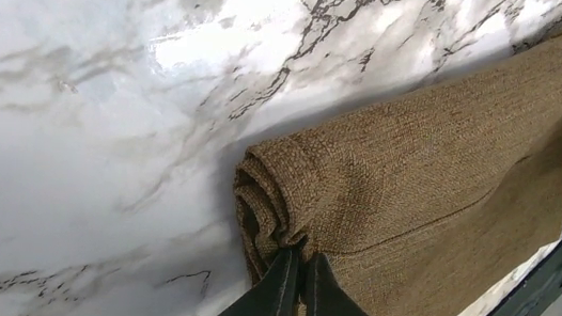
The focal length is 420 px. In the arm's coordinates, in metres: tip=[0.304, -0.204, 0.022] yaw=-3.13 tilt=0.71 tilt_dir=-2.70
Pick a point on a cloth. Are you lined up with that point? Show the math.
Cloth: at (426, 190)
Spot straight below the gripper: (295, 249)
Gap right in the image ≈ 0.043 m
Gap up in the image ≈ 0.020 m
Image right, in the arm's axes = (cos(yaw), sin(yaw)) = (cos(-3.13), sin(-3.13)) = (-1.000, -0.012)
Image up, in the arm's axes = (-sin(yaw), cos(yaw)) = (0.012, -1.000)
Move = gap right × image right + gap up × image up = 0.043 × (-1.000, -0.012) + 0.020 × (0.012, -1.000) = (-0.043, -0.021) m
Goal = tip + move = (0.304, -0.204) + (-0.043, -0.021) = (0.261, -0.225) m
Distance to move = √((-0.043)² + (-0.021)²) = 0.048 m
Lined up (within 0.02 m)? 0.048 ≥ 0.02, so no
